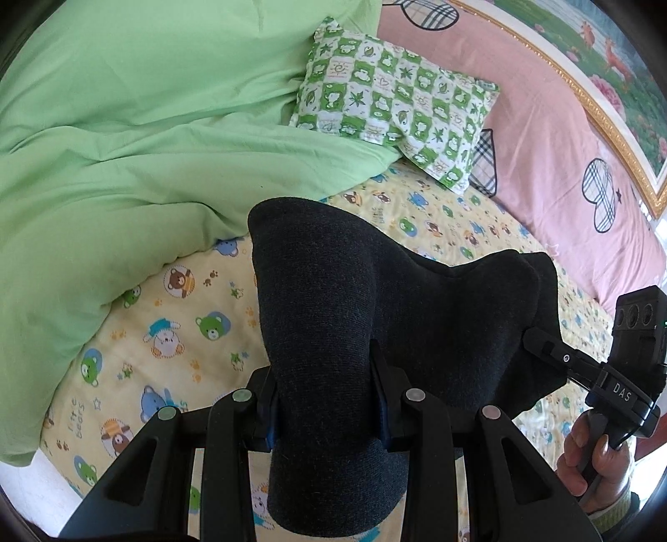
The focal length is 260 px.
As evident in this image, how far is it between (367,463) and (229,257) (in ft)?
0.690

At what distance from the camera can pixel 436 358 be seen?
140mm

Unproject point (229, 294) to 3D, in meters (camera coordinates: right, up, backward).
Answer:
(-0.086, -0.012, -0.214)

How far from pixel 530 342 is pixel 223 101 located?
1.502 feet

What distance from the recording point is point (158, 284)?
19.1 cm

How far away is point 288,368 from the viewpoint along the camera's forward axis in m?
0.099

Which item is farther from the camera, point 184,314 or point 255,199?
point 255,199

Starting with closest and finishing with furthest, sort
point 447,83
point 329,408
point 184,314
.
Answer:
point 329,408, point 184,314, point 447,83

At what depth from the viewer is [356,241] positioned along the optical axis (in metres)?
0.134

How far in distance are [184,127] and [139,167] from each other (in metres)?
0.079

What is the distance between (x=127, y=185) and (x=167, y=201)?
4.8 centimetres

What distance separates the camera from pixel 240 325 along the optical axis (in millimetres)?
202

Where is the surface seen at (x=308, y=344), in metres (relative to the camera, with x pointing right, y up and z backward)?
(-0.008, -0.025, -0.102)

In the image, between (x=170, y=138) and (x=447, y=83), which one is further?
(x=447, y=83)

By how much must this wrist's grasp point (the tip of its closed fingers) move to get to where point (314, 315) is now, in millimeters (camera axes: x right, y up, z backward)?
(-5, 20, 24)

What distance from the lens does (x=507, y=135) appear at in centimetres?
36.2

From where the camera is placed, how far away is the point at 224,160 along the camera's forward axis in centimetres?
22.3

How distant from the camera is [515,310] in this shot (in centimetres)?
16.1

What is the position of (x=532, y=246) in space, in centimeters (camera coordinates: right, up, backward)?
(46.4, 7.8, -44.5)

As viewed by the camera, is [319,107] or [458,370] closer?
[458,370]

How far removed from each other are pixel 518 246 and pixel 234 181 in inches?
20.94

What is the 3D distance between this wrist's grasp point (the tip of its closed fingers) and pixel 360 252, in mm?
52

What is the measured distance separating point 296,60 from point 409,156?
26.0 centimetres

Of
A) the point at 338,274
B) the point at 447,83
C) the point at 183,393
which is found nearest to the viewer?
the point at 338,274

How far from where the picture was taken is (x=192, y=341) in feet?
0.583

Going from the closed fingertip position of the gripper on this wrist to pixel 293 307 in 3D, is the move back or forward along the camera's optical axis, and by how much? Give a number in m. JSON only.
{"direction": "back", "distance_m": 0.022}

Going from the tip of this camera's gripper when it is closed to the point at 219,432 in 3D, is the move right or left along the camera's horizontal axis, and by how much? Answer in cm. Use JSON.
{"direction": "left", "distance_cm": 3.2}
